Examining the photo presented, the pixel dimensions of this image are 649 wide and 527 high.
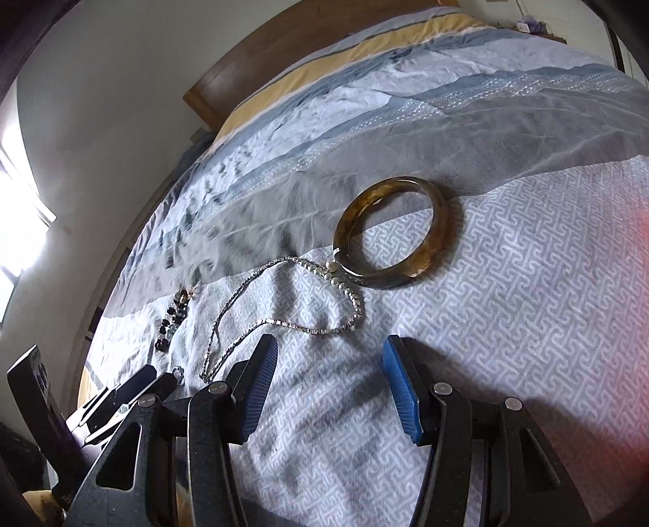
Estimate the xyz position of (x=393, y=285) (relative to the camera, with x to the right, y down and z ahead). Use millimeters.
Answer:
(32, 5, 125)

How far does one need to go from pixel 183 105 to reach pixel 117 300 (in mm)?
1568

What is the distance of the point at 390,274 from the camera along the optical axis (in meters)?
0.126

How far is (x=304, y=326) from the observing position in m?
0.145

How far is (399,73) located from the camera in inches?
14.25

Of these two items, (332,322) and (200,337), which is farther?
(200,337)

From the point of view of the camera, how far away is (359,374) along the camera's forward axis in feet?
0.361

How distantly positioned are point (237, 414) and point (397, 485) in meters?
0.070

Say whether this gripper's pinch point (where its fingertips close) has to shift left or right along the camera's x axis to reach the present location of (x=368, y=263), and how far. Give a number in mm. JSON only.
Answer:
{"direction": "right", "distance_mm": 21}

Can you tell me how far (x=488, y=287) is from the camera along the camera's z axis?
94 millimetres

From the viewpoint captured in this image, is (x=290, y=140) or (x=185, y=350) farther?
(x=290, y=140)

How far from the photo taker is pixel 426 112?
0.690ft

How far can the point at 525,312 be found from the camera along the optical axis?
0.079 m

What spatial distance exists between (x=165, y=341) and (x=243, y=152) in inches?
21.30

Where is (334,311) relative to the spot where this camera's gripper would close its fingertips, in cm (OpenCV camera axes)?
(0.1, -1.7, 0.9)

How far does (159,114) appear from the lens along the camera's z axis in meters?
1.321

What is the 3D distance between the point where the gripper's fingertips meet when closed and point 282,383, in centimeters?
3.8

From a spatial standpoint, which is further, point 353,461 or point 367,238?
point 367,238

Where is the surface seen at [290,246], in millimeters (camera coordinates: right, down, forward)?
(-32, -24, 199)

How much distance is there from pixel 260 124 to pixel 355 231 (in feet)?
2.701

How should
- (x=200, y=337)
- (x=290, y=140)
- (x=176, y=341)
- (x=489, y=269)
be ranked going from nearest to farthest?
(x=489, y=269) → (x=200, y=337) → (x=176, y=341) → (x=290, y=140)

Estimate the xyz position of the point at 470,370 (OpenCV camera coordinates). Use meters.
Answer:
(0.055, 0.037, 0.083)

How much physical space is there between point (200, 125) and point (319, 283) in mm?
2007

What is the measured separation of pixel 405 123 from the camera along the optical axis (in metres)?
0.216

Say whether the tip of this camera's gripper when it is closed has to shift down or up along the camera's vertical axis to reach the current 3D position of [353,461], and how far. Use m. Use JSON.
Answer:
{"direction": "down", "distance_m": 0.045}

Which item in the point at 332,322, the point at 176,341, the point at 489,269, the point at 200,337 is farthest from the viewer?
the point at 176,341

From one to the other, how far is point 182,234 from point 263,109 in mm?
839
